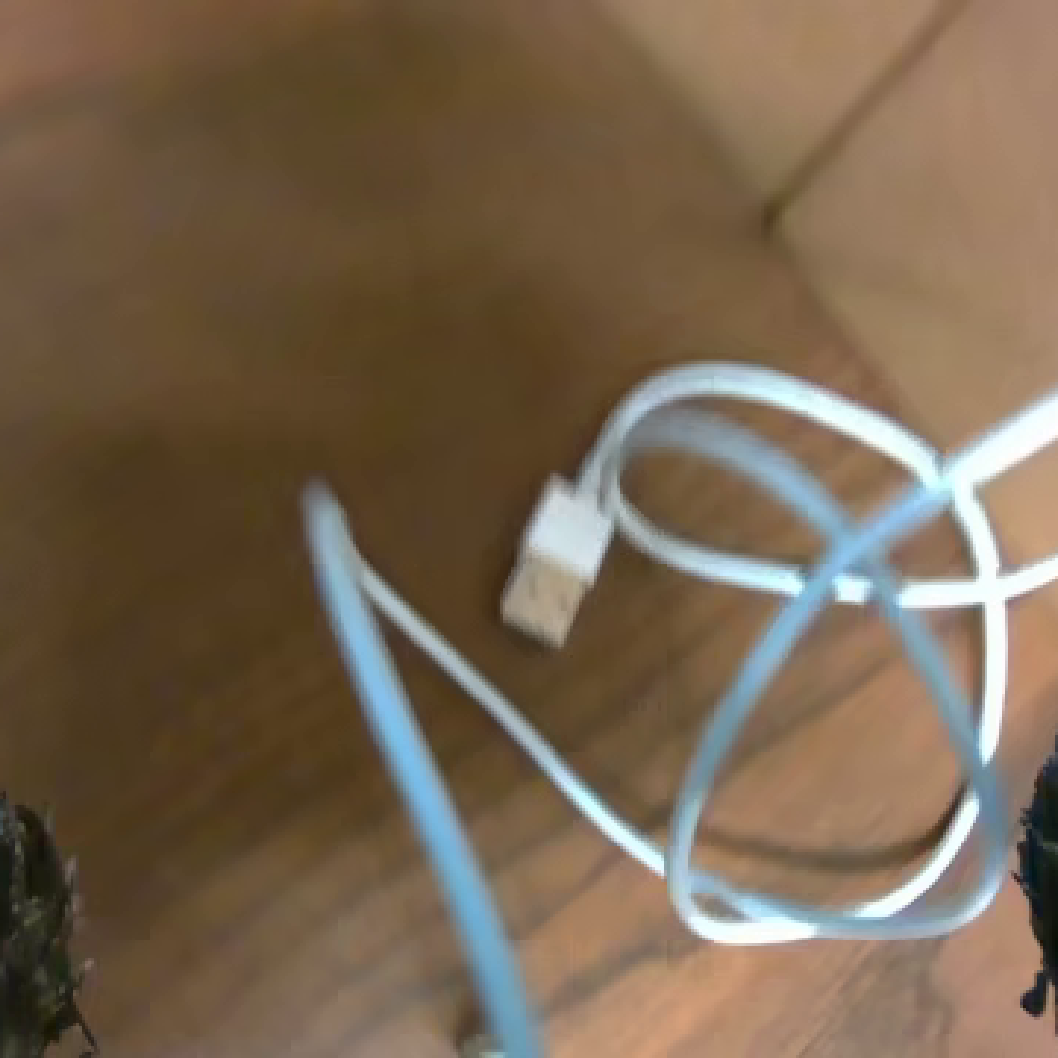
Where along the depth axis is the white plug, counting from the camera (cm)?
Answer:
about 16.5 cm
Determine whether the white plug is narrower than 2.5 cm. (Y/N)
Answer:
Y
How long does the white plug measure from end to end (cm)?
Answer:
about 2.6 cm
